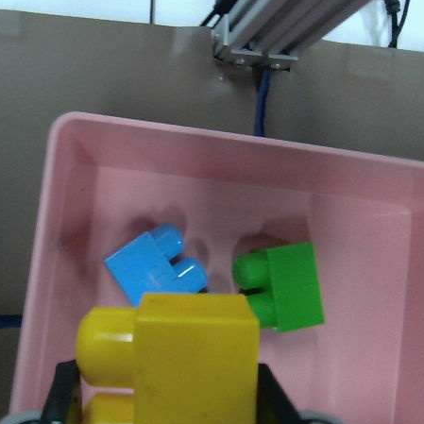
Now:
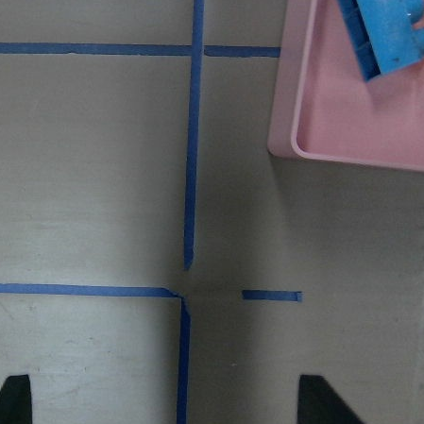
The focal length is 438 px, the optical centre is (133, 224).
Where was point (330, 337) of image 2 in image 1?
out of view
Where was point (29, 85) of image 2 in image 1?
out of view
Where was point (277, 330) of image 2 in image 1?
out of view
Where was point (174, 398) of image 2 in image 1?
out of view
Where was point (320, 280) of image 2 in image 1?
out of view
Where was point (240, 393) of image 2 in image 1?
out of view
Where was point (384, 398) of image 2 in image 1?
out of view
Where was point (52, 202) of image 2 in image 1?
out of view
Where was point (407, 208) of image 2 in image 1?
out of view
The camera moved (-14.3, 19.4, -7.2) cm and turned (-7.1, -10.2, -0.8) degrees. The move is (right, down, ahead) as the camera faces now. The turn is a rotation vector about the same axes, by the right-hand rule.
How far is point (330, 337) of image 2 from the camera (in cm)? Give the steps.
In image 1: out of view, so can't triangulate
Estimated depth ≈ 44.8 cm
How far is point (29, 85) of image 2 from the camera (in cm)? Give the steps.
In image 1: out of view, so can't triangulate
Estimated depth ≈ 43.4 cm
